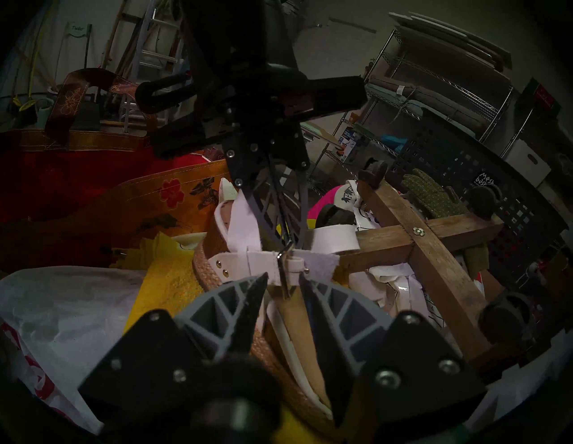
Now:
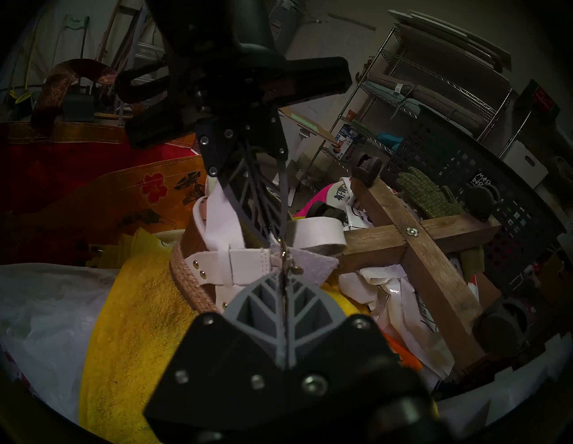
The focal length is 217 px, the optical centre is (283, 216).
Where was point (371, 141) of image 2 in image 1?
[375, 143]
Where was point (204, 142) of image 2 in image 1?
[230, 155]
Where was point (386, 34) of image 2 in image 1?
[386, 36]
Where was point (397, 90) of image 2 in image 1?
[399, 92]
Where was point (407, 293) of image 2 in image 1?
[414, 290]
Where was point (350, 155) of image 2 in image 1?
[354, 157]
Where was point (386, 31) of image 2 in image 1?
[386, 33]
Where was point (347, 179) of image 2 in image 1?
[354, 182]
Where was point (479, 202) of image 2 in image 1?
[482, 201]
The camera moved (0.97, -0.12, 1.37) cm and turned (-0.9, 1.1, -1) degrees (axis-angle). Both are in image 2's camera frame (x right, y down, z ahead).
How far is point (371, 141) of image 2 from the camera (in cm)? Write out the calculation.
Same point in image 1: (375, 143)
Lens distortion: small
Corrected for the turn = (375, 143) rotated by (0.9, -1.1, 1) degrees = (372, 141)
Disparity in x = 372 − 371 = 1 px, too small to triangulate
Depth ≈ 208.7 cm
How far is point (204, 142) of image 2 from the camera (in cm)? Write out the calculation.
Same point in image 1: (230, 155)
Lens distortion: small
Corrected for the turn = (230, 155) rotated by (0.9, -1.1, 1) degrees = (226, 150)
Disparity in x = 226 − 204 = 22 px
Pixels from centre = 226 − 283 = -57 px
Depth = (focal length × move right − pixels from centre × move ahead) / disparity = (217 × 0.97 − (-57) × 1.37) / 22 = (210.49 − (-78.09)) / 22 = 288.58 / 22 = 13.1 cm
